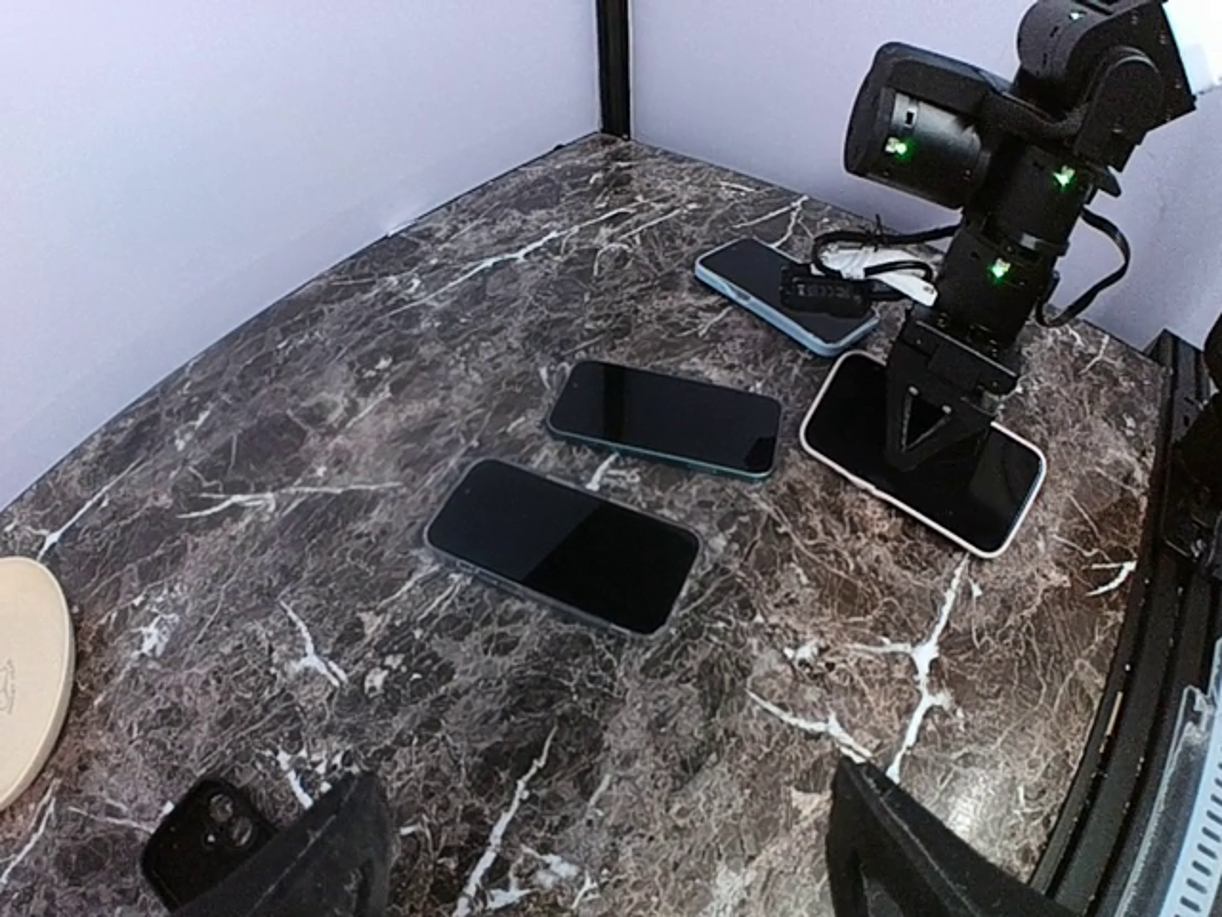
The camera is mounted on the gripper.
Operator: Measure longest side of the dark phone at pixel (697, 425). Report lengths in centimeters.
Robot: close to 14.3 cm
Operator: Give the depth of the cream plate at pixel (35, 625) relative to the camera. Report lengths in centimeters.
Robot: The depth is 32.2 cm.
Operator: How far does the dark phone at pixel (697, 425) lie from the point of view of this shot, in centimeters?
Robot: The depth is 41.6 cm.
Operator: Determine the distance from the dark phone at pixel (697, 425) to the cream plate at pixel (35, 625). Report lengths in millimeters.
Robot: 476 mm or so.
